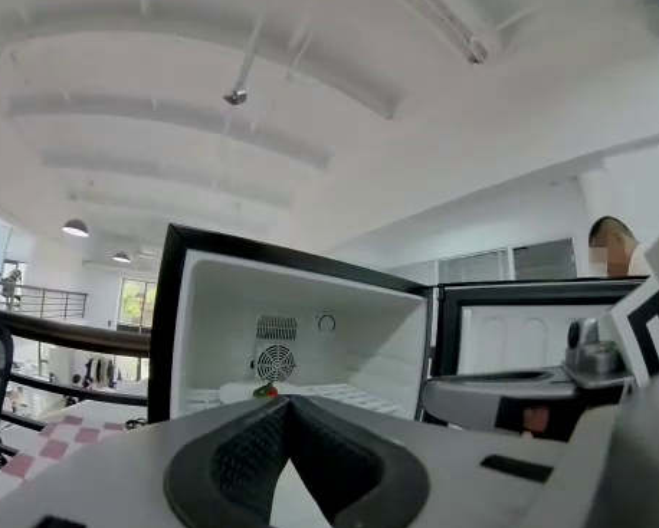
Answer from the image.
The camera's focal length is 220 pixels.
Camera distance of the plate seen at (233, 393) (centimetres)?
The depth is 30.4 cm.
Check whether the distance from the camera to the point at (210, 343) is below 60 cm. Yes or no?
Yes.
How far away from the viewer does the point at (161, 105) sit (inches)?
77.3 in from the camera.
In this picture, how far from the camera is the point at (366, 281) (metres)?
Maybe 0.288 m.
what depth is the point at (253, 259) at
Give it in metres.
Approximately 0.204 m.
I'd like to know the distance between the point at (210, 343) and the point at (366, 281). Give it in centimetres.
roughly 28.9 cm
